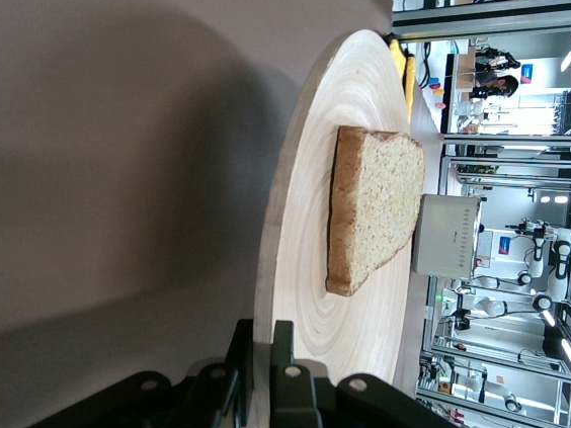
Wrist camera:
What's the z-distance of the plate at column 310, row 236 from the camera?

Around 228 mm.

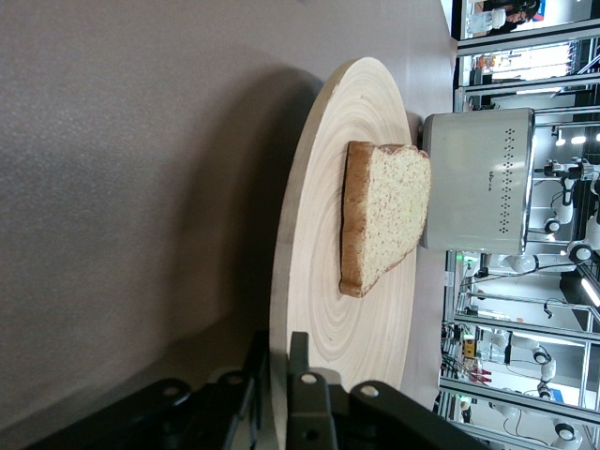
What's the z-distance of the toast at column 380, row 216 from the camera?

Around 283 mm.

